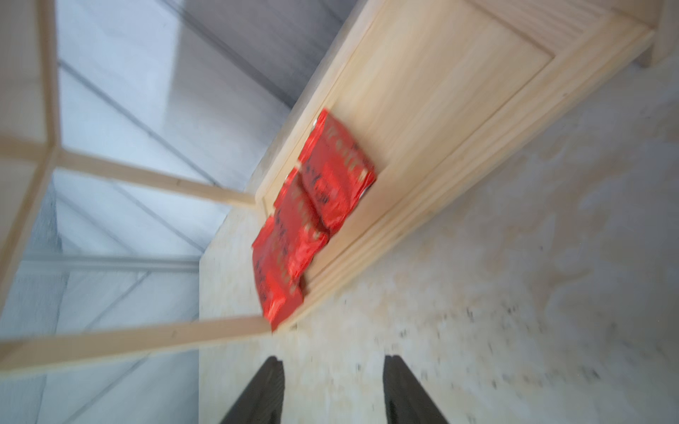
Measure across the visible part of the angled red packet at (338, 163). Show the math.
True size ≈ 5.7 cm
Edge pixels: (305, 189), (359, 148)
Size in the image = sqrt((359 - 305)^2 + (189 - 148)^2) = 68 px
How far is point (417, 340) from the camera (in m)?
0.159
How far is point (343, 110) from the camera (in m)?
0.218
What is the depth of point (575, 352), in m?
0.106
